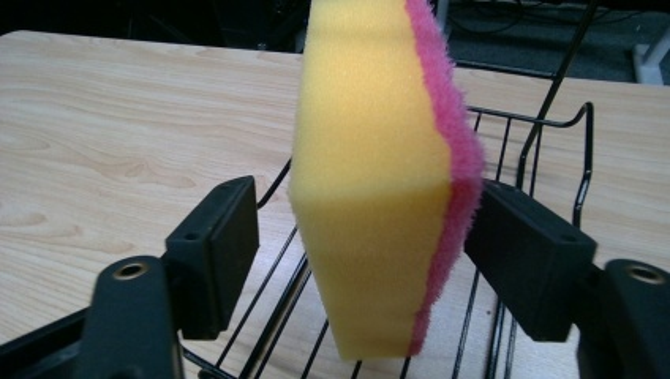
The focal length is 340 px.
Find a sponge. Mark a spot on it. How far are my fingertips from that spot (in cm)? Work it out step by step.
Where the fingertips would meet: at (361, 209), depth: about 11.2 cm
Sponge: at (384, 185), depth: about 5.2 cm
Ahead = object depth - fingertip depth = 5.2 - 11.2 = -6.0 cm
Right of the fingertips: about -0.1 cm
Down from the fingertips: about -0.7 cm
Straight-line distance = sqrt(ahead^2 + right^2 + down^2) = sqrt((-6.0)^2 + (-0.1)^2 + (-0.7)^2) = 6.0 cm
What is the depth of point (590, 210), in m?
0.201
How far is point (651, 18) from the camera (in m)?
1.414
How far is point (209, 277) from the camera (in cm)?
7.2
